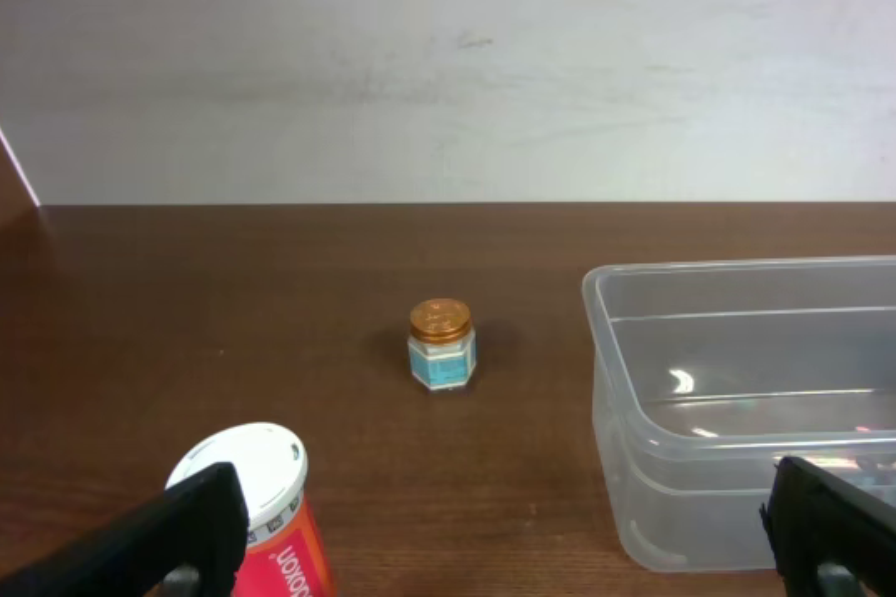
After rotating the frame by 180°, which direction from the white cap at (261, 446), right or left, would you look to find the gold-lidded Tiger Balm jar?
left
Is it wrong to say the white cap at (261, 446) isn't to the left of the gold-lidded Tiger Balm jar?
yes
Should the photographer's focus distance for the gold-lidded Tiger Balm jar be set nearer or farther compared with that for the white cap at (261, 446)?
farther
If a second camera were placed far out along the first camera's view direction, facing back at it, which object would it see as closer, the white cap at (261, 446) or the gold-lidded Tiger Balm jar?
the gold-lidded Tiger Balm jar
